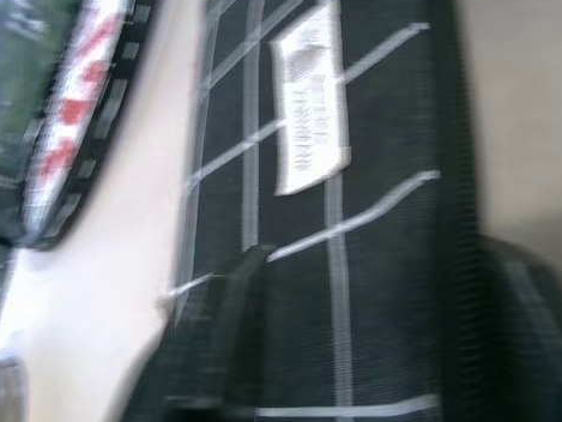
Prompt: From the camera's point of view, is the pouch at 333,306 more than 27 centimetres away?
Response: No

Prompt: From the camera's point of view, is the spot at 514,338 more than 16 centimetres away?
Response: No

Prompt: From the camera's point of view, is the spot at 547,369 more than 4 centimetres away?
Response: Yes

